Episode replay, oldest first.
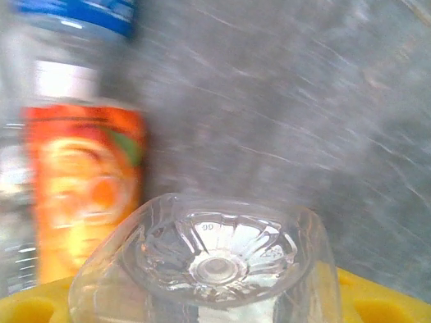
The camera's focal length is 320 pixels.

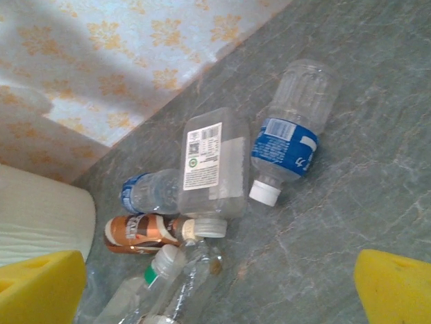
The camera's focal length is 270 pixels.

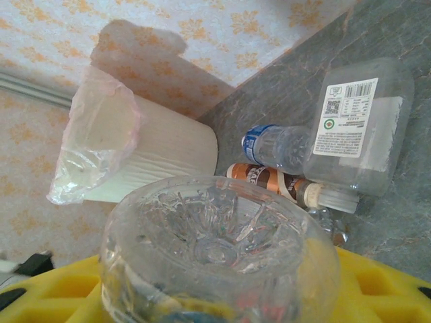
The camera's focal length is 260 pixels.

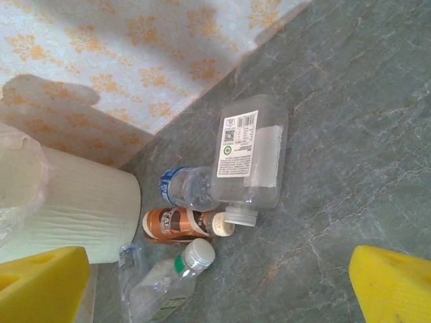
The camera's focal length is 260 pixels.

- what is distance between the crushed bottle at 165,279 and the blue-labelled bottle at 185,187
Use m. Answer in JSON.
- {"result_m": 0.134}
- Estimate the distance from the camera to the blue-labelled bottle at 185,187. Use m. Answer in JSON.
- {"result_m": 0.360}
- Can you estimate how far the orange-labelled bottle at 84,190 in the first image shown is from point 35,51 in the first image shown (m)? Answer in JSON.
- {"result_m": 0.124}
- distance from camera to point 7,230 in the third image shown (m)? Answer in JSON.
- {"result_m": 0.608}
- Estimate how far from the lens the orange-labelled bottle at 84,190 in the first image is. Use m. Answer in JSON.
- {"result_m": 0.163}
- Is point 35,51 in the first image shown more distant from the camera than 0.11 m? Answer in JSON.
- {"result": true}
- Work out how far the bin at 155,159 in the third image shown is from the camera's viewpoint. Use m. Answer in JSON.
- {"result_m": 0.502}
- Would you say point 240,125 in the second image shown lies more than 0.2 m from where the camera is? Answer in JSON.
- {"result": true}
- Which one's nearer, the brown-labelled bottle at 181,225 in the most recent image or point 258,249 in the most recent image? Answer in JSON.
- {"result": "point 258,249 in the most recent image"}
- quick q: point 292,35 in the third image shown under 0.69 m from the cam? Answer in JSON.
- {"result": true}
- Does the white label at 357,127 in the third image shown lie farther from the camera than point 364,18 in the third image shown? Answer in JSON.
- {"result": false}
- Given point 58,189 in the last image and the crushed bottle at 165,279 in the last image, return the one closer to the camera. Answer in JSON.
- {"result": "crushed bottle at 165,279 in the last image"}
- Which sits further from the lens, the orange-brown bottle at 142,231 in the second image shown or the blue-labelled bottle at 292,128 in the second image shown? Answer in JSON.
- {"result": "orange-brown bottle"}
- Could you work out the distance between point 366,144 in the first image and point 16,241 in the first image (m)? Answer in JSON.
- {"result_m": 0.263}
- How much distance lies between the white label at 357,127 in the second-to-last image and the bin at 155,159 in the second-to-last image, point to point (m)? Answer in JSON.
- {"result_m": 0.353}
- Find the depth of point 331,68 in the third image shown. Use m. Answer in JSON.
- {"result_m": 0.385}
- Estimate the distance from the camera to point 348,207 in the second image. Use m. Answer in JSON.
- {"result_m": 0.274}
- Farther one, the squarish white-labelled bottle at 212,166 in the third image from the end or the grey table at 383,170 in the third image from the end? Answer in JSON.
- {"result": "squarish white-labelled bottle"}
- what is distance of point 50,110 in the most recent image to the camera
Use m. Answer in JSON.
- {"result_m": 0.542}
